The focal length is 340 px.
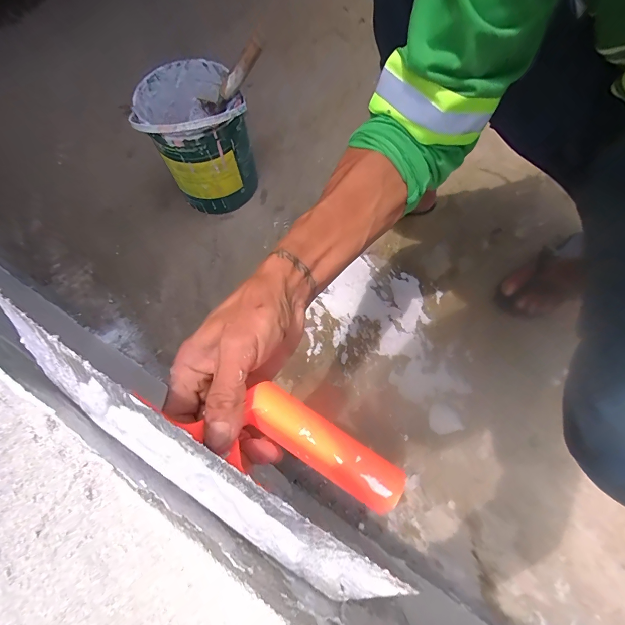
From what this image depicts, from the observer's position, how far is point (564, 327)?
1.881 ft

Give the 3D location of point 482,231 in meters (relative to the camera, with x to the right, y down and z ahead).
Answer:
(0.348, -0.166, 0.699)

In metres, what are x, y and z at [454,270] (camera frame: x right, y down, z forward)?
(0.276, -0.083, 0.665)

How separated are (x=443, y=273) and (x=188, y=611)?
62.5 centimetres

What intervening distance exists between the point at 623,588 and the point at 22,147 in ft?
5.61

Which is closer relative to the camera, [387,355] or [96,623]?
[96,623]

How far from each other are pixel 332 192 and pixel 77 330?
55.2 centimetres

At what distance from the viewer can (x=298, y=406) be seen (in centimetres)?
21.9

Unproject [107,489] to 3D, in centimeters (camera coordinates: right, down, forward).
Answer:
(-11.7, 10.1, 19.6)

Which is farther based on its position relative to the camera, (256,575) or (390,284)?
(390,284)

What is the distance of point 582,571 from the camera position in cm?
47.8

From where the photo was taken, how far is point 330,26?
36.29 inches

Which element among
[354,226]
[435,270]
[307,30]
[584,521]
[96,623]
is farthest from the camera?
[307,30]

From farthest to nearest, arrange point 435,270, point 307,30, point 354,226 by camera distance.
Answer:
point 307,30 > point 435,270 > point 354,226

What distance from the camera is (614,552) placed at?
483 millimetres

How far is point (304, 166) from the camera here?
2.469 feet

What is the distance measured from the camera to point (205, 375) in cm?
22.2

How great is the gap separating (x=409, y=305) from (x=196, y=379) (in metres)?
0.49

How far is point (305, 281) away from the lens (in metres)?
0.26

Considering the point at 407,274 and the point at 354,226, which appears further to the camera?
the point at 407,274

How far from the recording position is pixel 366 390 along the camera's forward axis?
1.882ft

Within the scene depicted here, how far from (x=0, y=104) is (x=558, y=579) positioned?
1.59 metres

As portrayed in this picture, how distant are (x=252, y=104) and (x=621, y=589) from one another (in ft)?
3.42
